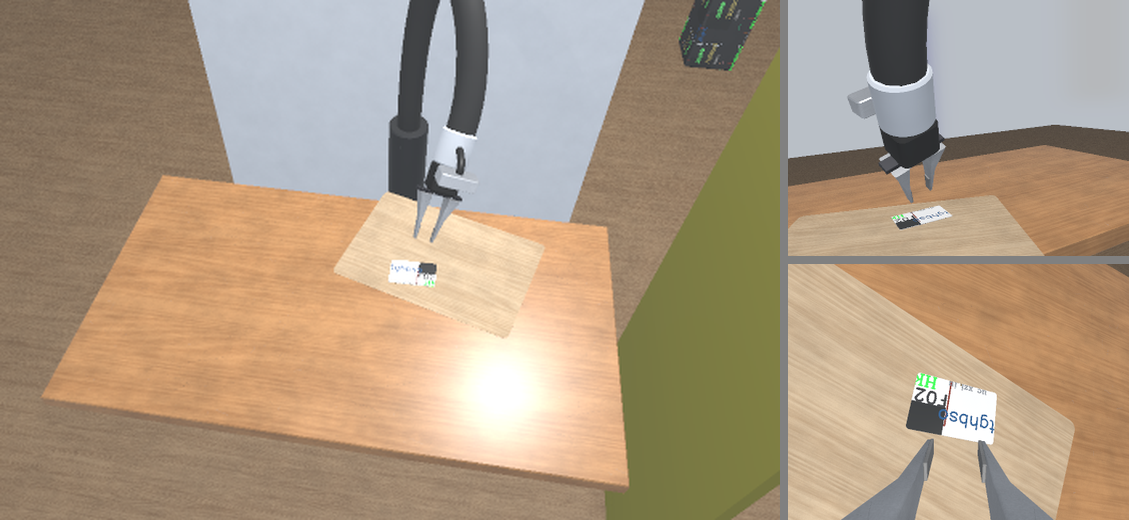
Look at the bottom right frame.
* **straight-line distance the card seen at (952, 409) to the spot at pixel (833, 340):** 12.2 centimeters
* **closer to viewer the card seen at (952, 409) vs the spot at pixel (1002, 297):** the card seen at (952, 409)
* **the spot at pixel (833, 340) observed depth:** 17.6 centimeters
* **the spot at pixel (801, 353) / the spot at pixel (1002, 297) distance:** 22.8 centimeters
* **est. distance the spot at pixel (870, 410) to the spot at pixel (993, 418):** 11.6 centimeters
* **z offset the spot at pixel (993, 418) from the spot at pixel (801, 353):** 4.4 centimeters
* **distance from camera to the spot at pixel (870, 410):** 17.1 centimeters
